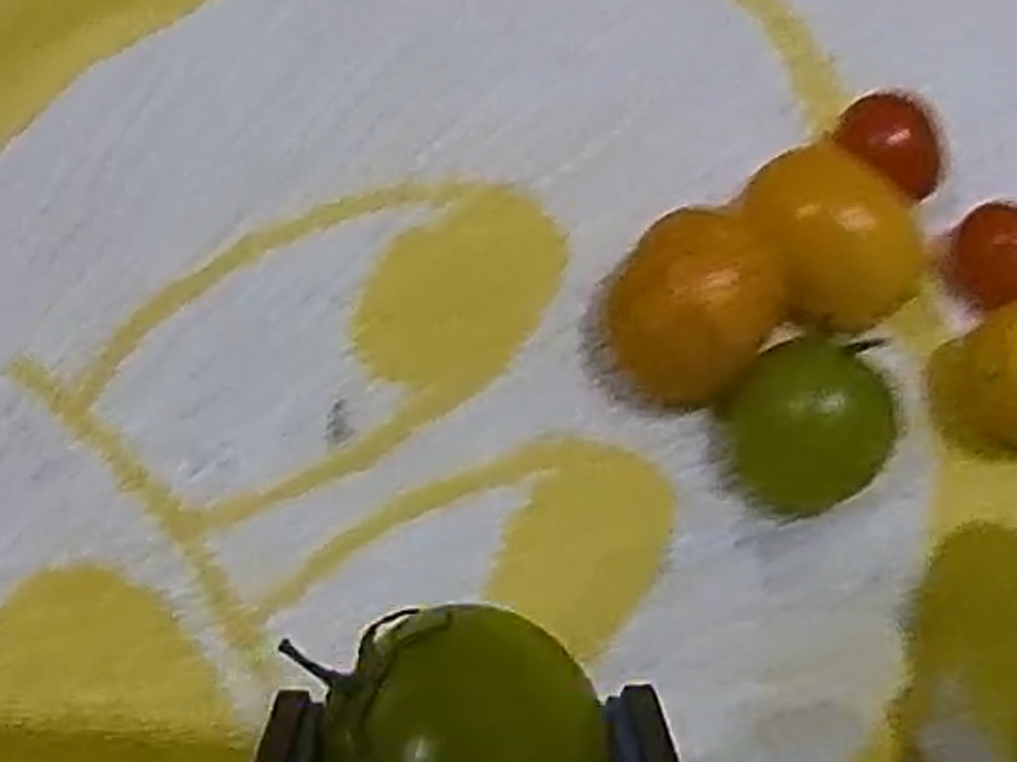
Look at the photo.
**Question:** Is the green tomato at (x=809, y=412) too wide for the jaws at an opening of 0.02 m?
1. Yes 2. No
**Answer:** 1.

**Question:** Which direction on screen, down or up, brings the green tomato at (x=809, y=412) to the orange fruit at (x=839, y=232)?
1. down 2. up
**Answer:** 2.

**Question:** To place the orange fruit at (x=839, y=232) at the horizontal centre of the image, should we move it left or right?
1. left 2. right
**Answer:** 1.

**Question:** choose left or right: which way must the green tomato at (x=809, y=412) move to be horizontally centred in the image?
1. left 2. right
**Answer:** 1.

